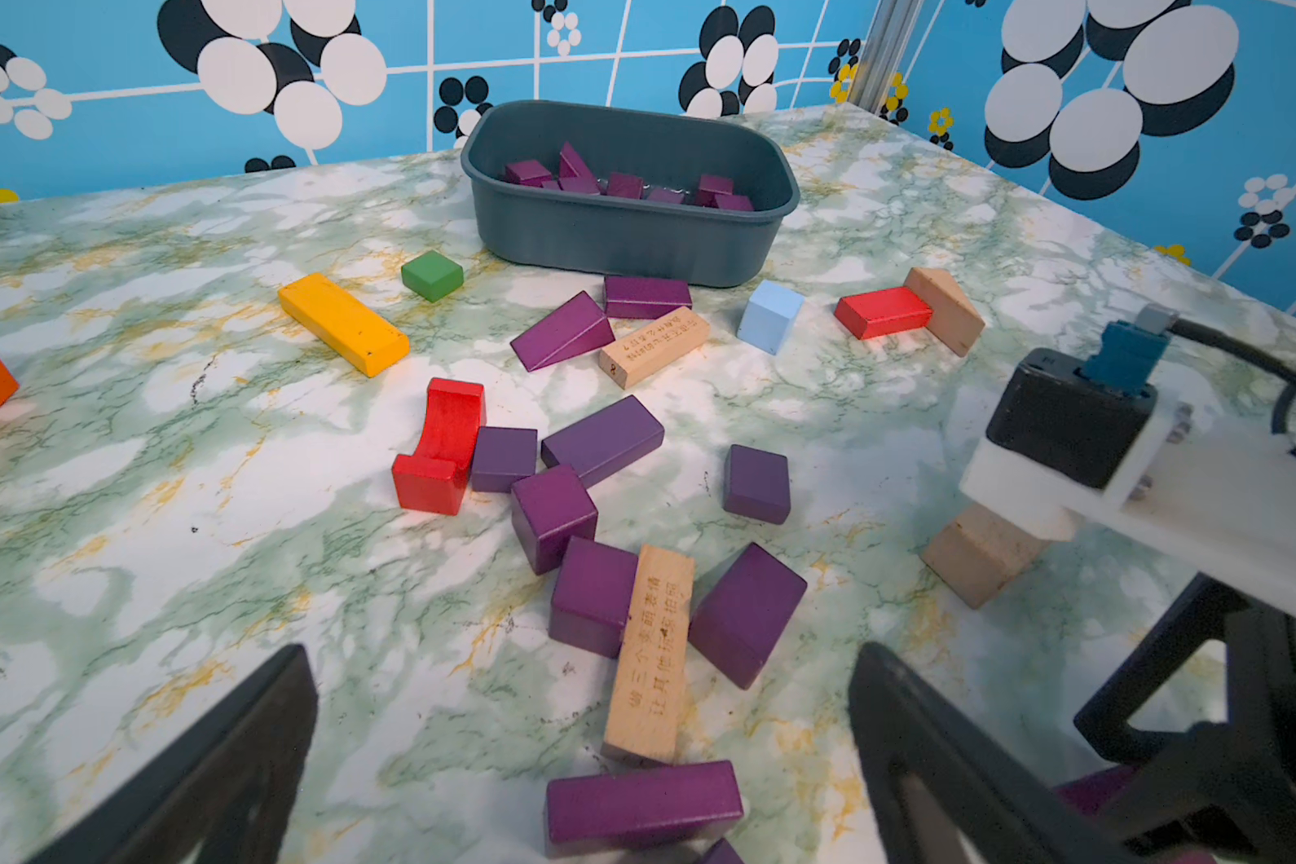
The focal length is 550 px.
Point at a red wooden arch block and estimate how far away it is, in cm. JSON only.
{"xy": [439, 444], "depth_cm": 27.6}
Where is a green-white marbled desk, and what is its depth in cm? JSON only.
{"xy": [17, 580], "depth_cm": 22.6}
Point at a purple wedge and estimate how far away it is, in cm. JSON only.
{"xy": [562, 332], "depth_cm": 34.5}
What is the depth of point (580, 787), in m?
0.172
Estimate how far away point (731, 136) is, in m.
0.476
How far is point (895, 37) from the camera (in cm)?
73.8
